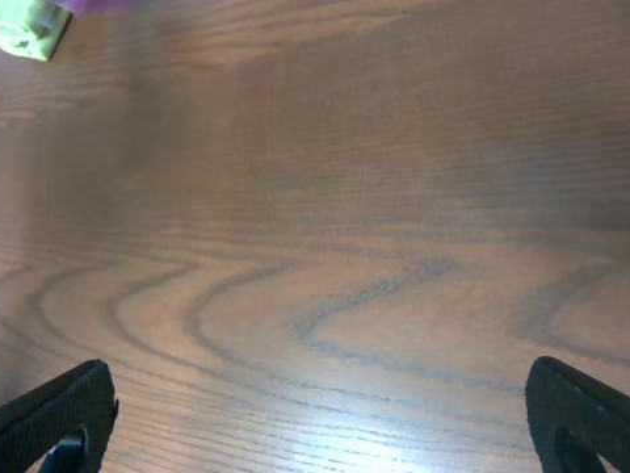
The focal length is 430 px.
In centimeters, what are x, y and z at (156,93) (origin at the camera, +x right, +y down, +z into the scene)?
(-15.4, -13.9, 41.3)

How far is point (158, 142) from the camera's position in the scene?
0.396 meters

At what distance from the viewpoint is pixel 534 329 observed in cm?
22.4

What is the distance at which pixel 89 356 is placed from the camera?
37.5cm

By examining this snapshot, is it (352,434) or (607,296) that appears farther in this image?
(352,434)

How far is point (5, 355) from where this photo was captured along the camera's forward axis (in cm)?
43.3

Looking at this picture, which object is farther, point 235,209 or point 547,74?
point 235,209

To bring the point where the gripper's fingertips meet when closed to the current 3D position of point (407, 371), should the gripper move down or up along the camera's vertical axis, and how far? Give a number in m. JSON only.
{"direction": "down", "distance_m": 0.044}

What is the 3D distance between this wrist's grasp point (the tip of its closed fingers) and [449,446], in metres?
0.174

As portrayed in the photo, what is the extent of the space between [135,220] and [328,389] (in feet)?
0.774

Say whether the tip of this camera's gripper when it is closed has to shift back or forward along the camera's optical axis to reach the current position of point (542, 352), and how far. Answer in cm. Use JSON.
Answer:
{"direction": "forward", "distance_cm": 12.5}

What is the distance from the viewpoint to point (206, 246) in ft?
1.118

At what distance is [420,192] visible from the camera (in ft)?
0.883

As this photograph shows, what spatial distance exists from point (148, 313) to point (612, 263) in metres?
0.325

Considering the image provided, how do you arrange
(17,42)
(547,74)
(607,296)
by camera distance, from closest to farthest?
(607,296) → (547,74) → (17,42)

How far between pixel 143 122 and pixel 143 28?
0.118m

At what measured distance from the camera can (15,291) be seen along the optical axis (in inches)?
17.69

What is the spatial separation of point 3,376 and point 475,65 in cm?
51.4

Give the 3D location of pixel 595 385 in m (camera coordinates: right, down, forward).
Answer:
(0.051, 0.027, 0.078)

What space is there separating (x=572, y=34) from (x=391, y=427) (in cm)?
25.3

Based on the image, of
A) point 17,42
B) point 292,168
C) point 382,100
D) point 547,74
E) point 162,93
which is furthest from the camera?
point 17,42

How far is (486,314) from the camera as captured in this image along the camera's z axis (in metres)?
0.237

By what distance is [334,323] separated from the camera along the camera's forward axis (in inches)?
10.89

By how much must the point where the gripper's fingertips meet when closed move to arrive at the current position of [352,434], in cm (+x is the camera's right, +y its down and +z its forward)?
(2.3, 8.4, 16.1)

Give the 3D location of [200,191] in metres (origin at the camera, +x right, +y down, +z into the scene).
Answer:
(-0.096, -0.038, 0.357)

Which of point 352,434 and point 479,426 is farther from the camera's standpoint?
point 352,434

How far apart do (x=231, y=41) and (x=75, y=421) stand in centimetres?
36.8
